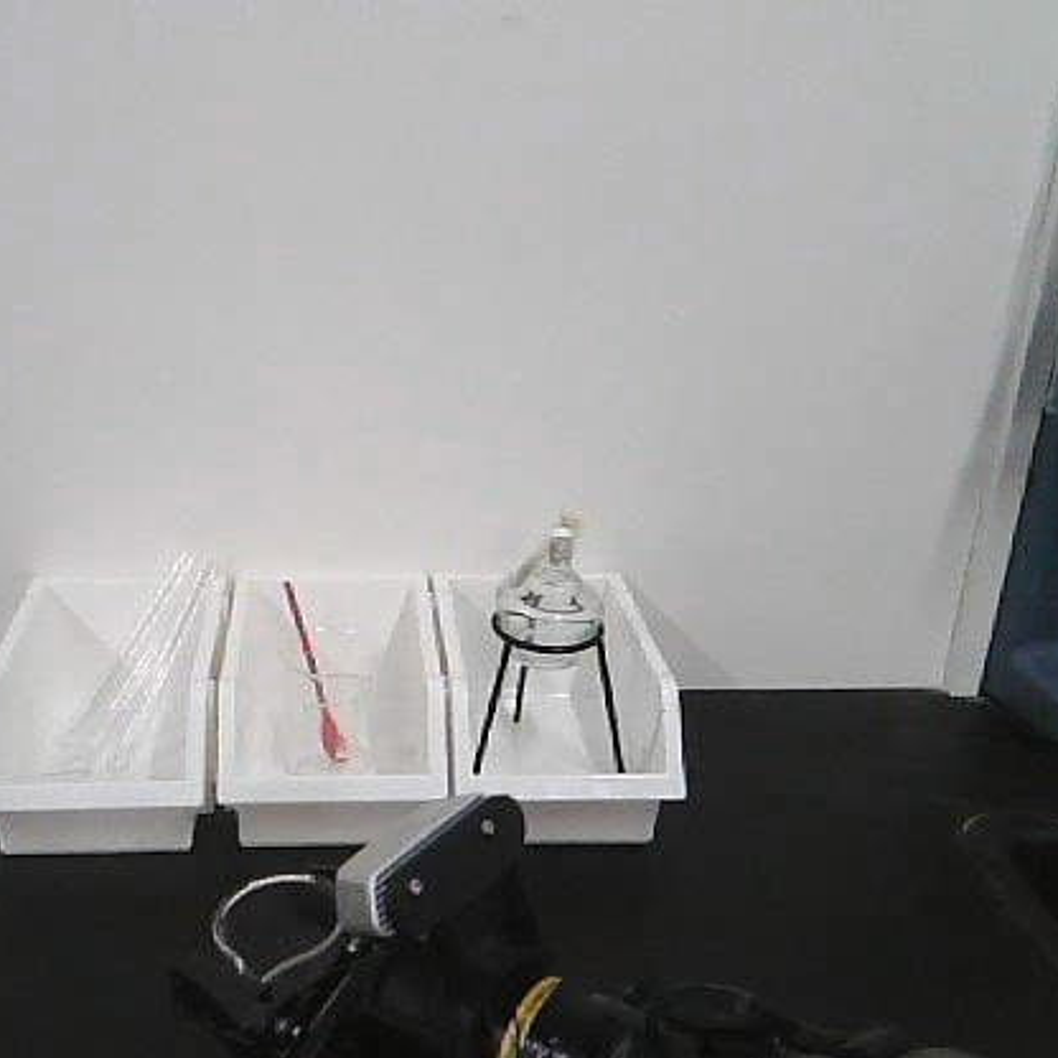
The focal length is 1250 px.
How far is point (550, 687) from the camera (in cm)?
104.1
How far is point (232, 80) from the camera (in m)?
0.862
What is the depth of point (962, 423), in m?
0.986
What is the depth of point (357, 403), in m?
0.959
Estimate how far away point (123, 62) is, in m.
0.859
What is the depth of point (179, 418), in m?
0.955
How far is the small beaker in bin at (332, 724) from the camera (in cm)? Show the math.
Edge pixels: (288, 724), (377, 724)
True size ≈ 7.0 cm
Size in the image = 377 - 288 = 89 px
Distance = focal length * true size / size in the image = 1250 * 7.0 / 89 = 98.3 cm
